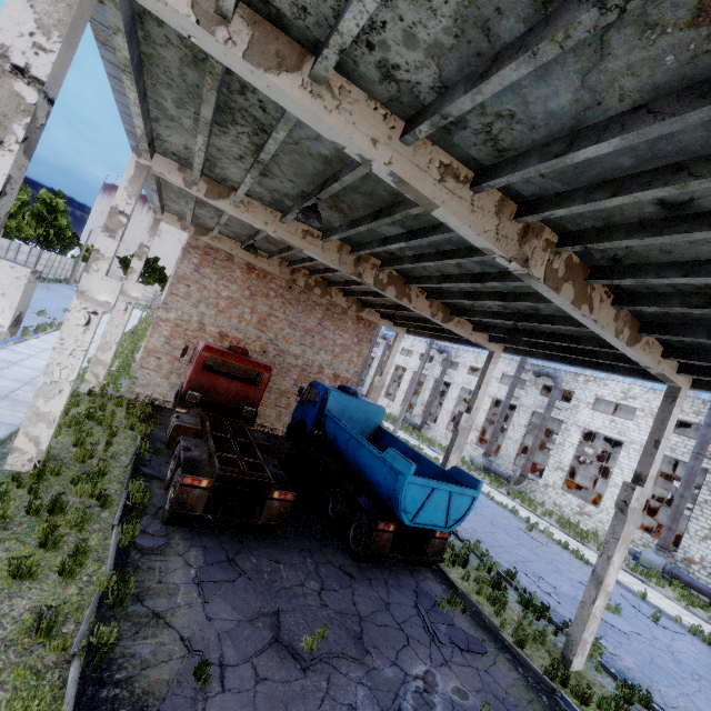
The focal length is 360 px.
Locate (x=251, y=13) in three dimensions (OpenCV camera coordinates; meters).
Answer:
(-1.04, -3.43, 3.57)

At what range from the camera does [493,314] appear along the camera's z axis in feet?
36.7

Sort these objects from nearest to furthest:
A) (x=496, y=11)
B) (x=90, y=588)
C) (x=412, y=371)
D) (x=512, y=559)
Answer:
(x=496, y=11) < (x=90, y=588) < (x=512, y=559) < (x=412, y=371)

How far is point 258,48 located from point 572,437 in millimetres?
32009

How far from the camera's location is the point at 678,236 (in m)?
4.60

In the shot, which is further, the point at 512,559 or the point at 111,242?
the point at 512,559

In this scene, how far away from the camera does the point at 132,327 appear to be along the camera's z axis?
3522 centimetres

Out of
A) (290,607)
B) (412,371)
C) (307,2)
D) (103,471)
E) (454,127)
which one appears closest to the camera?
(307,2)

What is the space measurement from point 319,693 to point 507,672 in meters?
4.77

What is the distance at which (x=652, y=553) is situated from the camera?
21000 mm

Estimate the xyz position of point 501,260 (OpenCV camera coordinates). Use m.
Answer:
(2.40, -1.56, 5.85)

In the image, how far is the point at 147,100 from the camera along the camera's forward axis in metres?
6.04

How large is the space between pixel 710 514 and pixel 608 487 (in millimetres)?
5279

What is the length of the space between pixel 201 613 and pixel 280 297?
13.8 m

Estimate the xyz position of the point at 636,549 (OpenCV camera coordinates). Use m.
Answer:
(17.93, 12.39, 22.72)

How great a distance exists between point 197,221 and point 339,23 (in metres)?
13.4

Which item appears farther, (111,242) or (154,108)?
(111,242)

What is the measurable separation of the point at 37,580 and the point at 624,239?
34.4 feet

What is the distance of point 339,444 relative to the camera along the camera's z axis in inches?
505

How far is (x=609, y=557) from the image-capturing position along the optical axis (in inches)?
350

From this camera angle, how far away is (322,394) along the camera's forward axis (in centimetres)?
1467

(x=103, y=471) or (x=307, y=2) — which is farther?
(x=103, y=471)

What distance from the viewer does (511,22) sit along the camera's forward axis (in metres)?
2.93
